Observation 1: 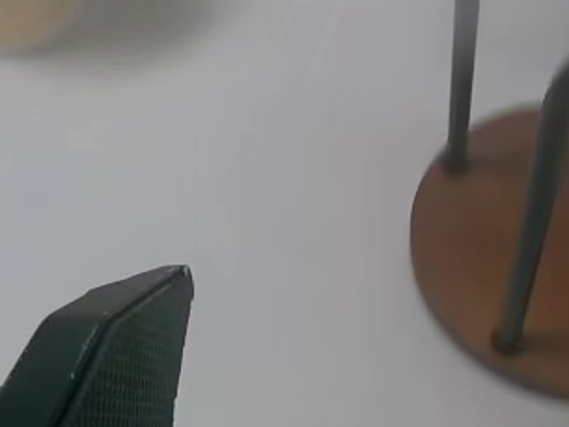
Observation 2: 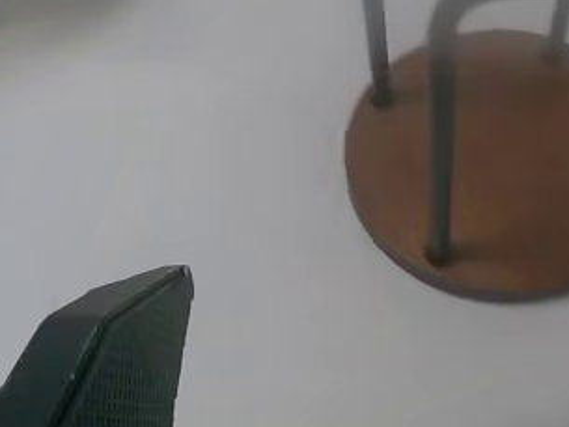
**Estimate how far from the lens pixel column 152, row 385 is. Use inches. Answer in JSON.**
{"value_in": 3.4}

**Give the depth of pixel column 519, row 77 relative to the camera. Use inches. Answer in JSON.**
{"value_in": 9.8}

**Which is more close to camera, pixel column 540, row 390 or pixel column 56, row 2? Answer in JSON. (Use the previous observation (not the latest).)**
{"value": "pixel column 540, row 390"}

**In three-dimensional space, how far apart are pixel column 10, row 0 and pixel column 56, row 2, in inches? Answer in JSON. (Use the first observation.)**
{"value_in": 0.7}

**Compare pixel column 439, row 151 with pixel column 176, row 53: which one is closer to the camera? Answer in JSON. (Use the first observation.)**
{"value": "pixel column 439, row 151"}

